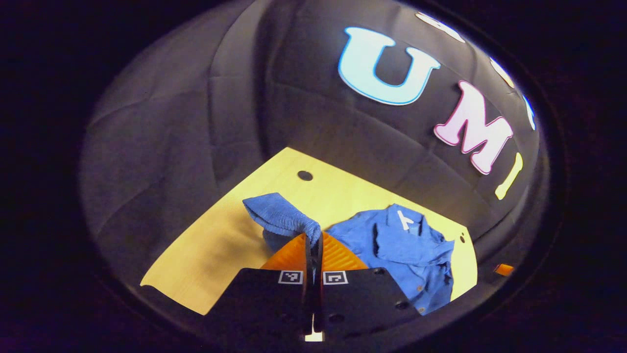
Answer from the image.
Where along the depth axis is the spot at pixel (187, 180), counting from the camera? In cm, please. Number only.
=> 49.0
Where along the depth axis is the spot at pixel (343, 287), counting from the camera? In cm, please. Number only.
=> 6.2
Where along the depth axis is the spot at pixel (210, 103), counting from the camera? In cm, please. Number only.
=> 37.0
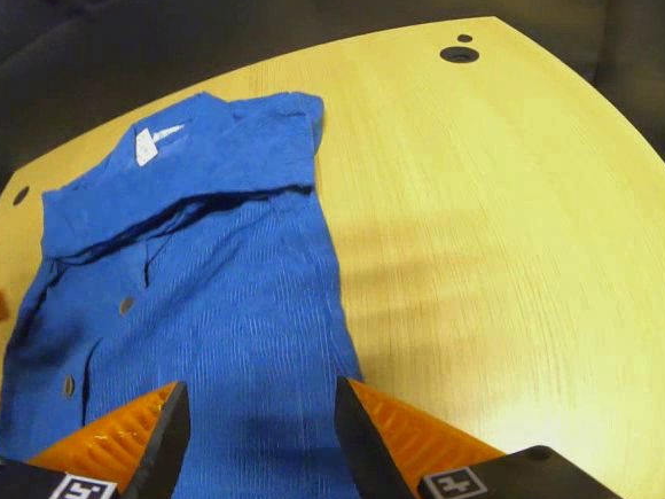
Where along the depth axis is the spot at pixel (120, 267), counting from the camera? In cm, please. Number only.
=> 32.5
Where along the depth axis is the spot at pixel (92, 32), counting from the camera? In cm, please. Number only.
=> 40.1
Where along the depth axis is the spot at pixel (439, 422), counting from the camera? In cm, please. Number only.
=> 11.1
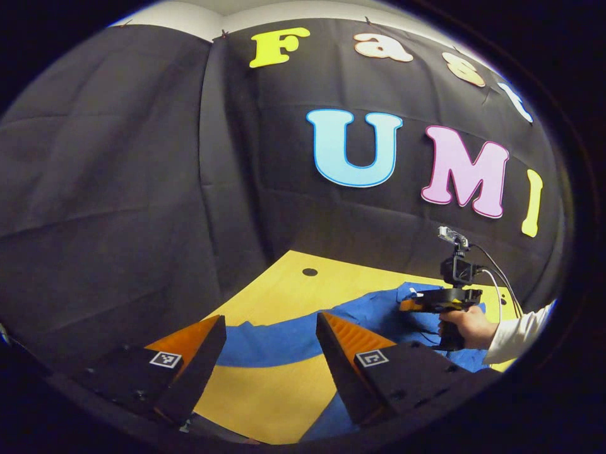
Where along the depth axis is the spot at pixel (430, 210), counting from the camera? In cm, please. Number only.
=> 61.9
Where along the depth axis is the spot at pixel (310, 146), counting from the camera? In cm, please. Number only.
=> 67.3
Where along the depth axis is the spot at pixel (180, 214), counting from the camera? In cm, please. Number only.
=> 68.7
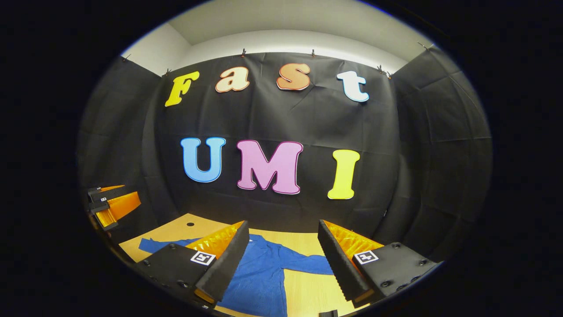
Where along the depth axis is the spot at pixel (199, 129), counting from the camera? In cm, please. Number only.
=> 75.6
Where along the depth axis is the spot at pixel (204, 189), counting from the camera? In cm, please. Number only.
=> 79.3
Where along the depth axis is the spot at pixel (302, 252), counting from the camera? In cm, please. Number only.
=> 55.7
